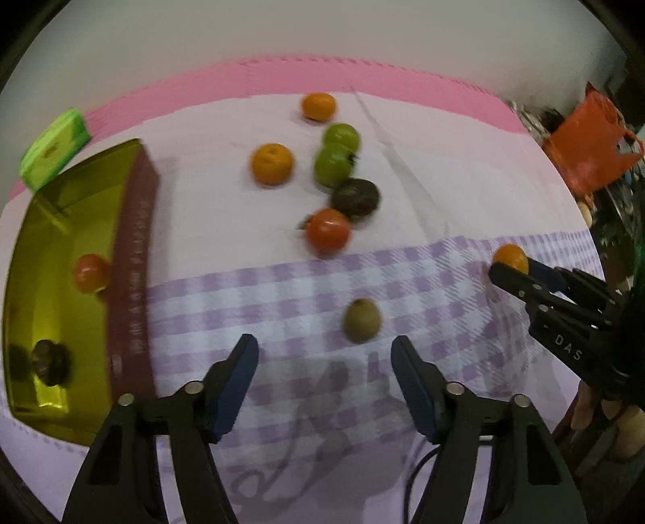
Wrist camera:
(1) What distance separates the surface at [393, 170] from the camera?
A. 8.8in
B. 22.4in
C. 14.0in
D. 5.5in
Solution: A
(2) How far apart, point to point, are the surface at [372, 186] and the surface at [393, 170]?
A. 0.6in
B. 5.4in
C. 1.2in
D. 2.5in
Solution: D
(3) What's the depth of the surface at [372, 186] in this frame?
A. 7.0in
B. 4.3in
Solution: A
